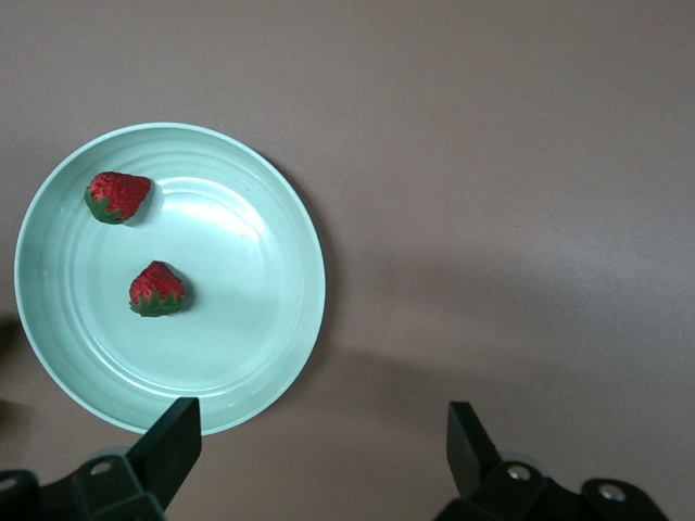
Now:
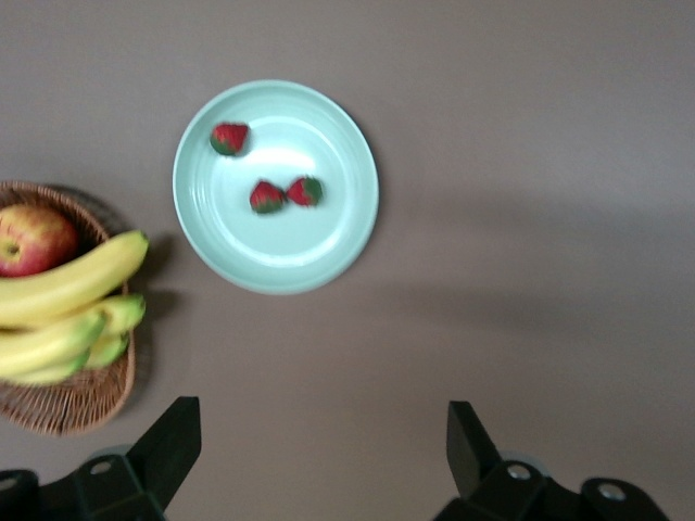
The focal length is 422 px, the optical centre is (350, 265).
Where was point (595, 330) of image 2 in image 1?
out of view
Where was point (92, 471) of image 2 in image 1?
on the gripper
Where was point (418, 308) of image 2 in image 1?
[366, 481]
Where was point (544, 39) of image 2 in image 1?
[584, 127]
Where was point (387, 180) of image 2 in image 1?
[341, 290]
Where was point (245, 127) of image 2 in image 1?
[147, 184]
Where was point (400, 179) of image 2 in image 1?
[360, 291]
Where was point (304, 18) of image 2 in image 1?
[252, 50]
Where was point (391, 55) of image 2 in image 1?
[368, 117]
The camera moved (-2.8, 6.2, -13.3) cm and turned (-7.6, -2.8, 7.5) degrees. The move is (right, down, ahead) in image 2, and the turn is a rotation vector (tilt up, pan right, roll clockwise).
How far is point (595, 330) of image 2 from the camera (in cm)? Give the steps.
In image 1: out of view, so can't triangulate
Estimated depth ≈ 43.5 cm
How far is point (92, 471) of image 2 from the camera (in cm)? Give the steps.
In image 1: it moves with the camera, so can't triangulate
Estimated depth ≈ 10.2 cm
